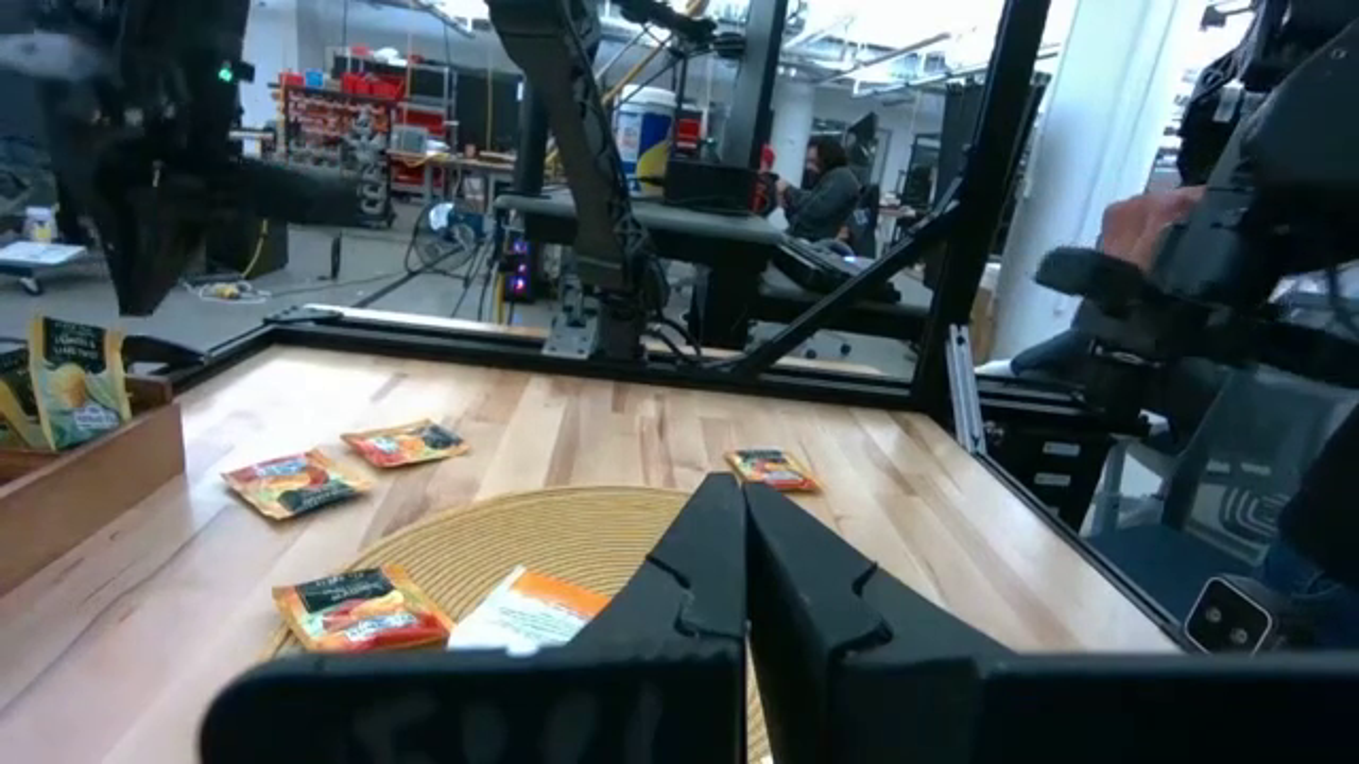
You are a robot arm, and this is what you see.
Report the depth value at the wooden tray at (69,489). 39.4 cm
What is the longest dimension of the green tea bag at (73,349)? 7.4 cm
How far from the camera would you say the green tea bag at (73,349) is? 42.8 cm
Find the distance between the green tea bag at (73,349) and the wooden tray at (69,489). 9.4 cm
